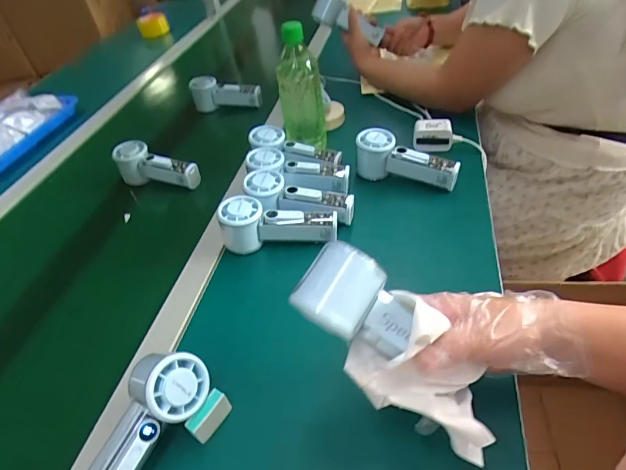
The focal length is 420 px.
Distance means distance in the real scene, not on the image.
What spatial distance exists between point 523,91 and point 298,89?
363 millimetres

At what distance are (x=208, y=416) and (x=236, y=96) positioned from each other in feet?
2.230

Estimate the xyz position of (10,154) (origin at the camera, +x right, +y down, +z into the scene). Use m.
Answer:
(-0.597, -0.160, 0.836)

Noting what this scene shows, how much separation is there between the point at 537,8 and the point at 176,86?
669 millimetres

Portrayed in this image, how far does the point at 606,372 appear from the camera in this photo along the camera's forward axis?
334mm

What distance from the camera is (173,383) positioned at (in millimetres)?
366

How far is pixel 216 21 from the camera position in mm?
1459

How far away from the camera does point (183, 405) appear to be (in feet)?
1.221

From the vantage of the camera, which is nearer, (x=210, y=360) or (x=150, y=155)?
(x=210, y=360)

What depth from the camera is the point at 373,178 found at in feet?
2.117

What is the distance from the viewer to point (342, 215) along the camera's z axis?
56.1 cm

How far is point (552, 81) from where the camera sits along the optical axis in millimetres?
654

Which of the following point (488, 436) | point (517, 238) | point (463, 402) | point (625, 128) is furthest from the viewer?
point (517, 238)

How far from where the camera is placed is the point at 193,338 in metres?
0.581

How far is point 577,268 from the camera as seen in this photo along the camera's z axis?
0.879 meters

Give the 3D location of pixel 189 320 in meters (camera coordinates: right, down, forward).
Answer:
(-0.170, 0.117, 0.581)

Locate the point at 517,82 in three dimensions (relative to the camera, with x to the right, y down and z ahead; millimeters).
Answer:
(323, -240, 667)

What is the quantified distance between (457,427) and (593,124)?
61.5 cm

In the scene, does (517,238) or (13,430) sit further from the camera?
(517,238)

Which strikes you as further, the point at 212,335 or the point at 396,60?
the point at 396,60

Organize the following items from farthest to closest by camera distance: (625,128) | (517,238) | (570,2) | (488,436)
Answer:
(517,238)
(625,128)
(570,2)
(488,436)

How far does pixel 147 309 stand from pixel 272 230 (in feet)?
1.340

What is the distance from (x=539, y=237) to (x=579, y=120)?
0.801 ft
